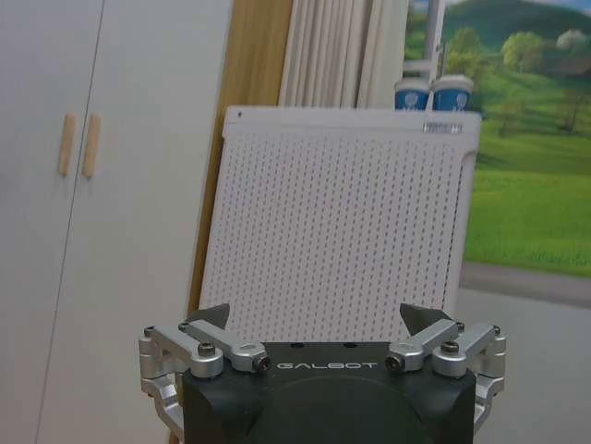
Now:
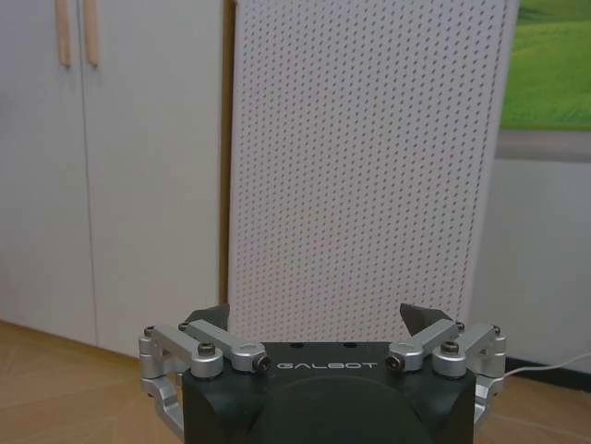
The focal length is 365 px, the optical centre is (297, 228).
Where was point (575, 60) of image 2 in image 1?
[537, 206]
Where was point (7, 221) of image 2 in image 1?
out of view
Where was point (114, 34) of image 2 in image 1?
[110, 153]
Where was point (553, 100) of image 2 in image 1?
[519, 239]
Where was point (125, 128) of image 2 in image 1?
[106, 237]
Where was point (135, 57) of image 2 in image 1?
[125, 176]
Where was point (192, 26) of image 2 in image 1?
[181, 156]
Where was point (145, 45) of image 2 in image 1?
[136, 167]
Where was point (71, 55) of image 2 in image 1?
[69, 165]
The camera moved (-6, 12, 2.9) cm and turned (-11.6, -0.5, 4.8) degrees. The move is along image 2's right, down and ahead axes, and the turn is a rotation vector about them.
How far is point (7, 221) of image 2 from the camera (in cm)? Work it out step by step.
Match in image 1: out of view, so can't triangulate
Depth by eye: about 105.5 cm
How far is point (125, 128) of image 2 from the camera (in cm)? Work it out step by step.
Match in image 1: (106, 237)
Lens distortion: small
With the camera's turn undone = (106, 237) rotated by (11.6, 0.5, -4.8) degrees = (106, 179)
Parallax in y = 179 - 128 = 51 px
Pixels from centre = 179 - 228 = -49 px
Depth = (focal length * move down - pixels from centre * move ahead) / parallax = (365 * 12 - (-49) * 2.9) / 51 = (4380 - (-142.1)) / 51 = 4522.1 / 51 = 88.7 cm
